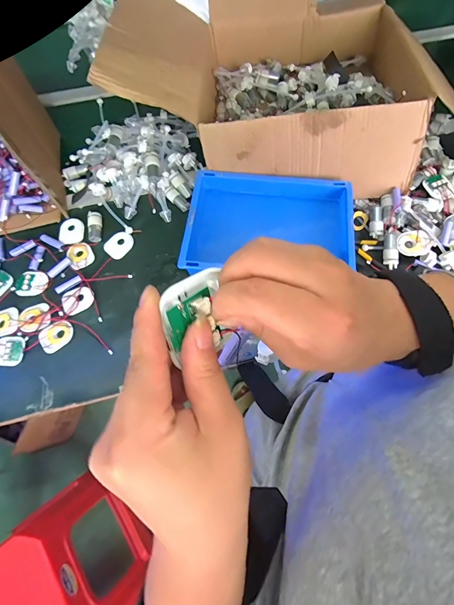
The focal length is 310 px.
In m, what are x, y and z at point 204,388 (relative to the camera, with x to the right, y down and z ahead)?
(-0.010, 0.039, 0.156)

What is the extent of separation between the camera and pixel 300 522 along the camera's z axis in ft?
0.618

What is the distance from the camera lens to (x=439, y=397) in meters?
0.178

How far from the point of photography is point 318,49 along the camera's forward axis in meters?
0.714

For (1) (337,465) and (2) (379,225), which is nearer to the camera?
(1) (337,465)

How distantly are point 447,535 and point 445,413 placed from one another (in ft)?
0.179

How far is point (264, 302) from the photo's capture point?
0.138 meters

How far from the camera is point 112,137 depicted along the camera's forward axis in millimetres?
679

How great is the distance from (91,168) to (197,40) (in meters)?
0.390

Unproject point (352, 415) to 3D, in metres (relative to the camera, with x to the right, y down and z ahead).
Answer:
(0.093, 0.079, 0.234)

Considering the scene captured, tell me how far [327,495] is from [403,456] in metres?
0.046

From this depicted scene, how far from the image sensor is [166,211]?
26.23 inches

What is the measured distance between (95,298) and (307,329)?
1.890ft

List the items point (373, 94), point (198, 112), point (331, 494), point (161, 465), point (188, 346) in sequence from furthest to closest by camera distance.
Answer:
point (373, 94) > point (198, 112) > point (331, 494) > point (188, 346) > point (161, 465)

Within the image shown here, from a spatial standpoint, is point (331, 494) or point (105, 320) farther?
point (105, 320)

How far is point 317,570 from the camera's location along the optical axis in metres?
0.163

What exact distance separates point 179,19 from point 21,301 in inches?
27.76

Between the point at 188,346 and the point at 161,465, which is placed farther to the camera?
the point at 188,346

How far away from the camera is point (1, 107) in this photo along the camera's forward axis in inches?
19.83

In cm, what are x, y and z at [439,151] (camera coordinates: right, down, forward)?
(47.2, -33.8, 61.8)

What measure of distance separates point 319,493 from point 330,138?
562 mm

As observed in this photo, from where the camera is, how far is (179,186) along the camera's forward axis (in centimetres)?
67.0

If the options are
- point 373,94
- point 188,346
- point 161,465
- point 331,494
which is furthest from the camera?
point 373,94
